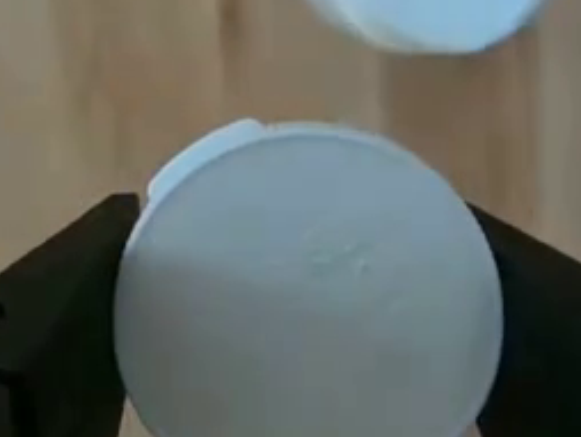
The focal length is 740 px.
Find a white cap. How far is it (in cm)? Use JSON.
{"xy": [312, 312], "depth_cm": 8.4}
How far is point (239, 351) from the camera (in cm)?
8.4
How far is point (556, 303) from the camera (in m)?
0.075
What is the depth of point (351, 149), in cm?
8.4
